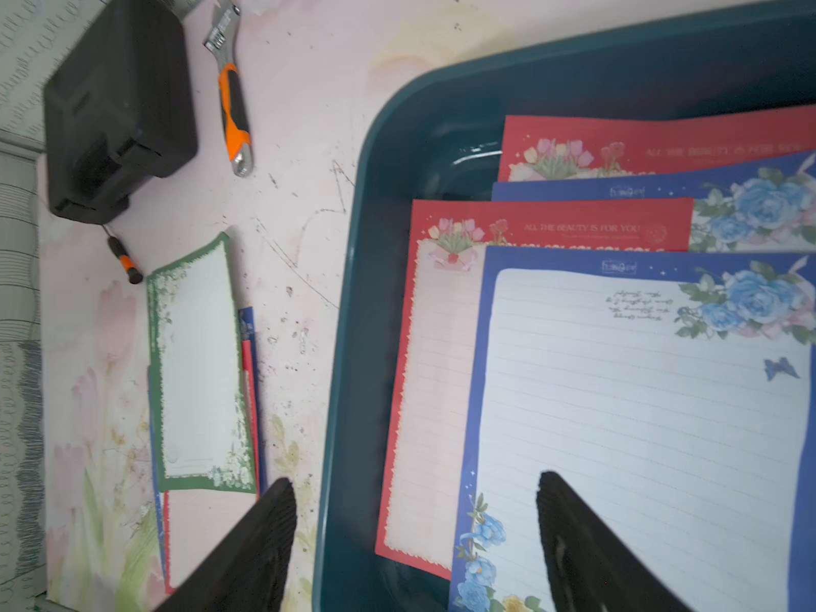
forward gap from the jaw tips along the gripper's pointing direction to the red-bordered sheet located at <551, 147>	18 centimeters
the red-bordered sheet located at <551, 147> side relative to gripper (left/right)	right
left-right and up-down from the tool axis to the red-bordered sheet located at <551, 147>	right by 9 centimeters, up by 7 centimeters
